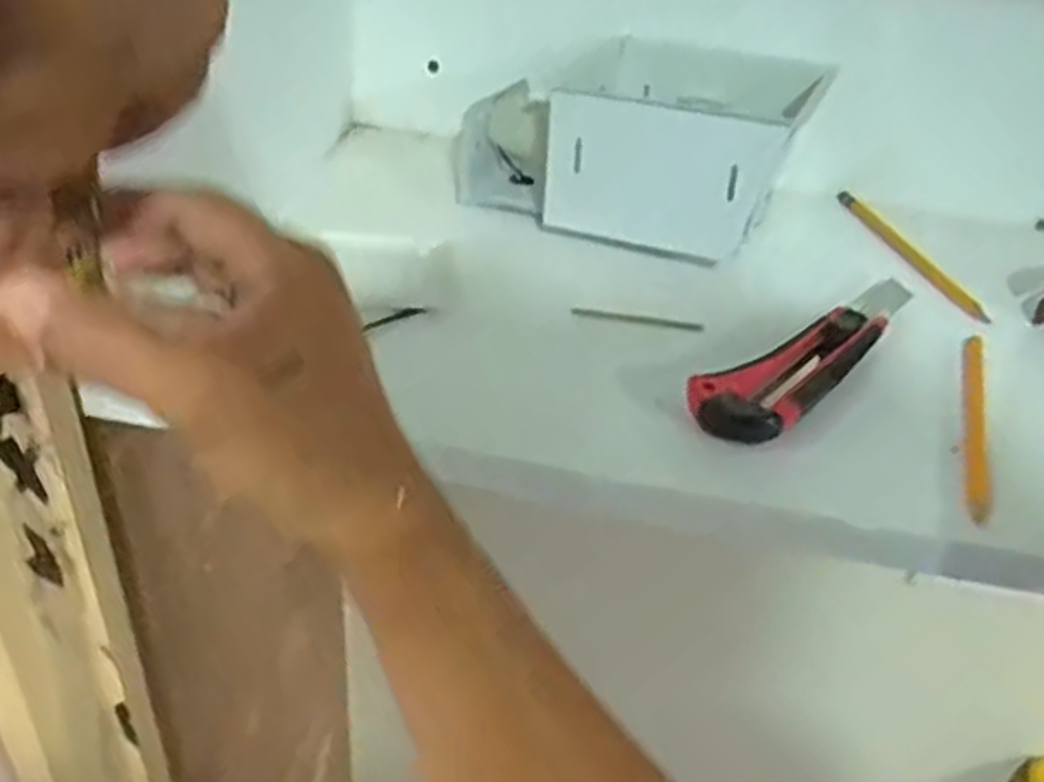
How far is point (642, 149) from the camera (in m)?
0.55
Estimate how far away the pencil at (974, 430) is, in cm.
46.0
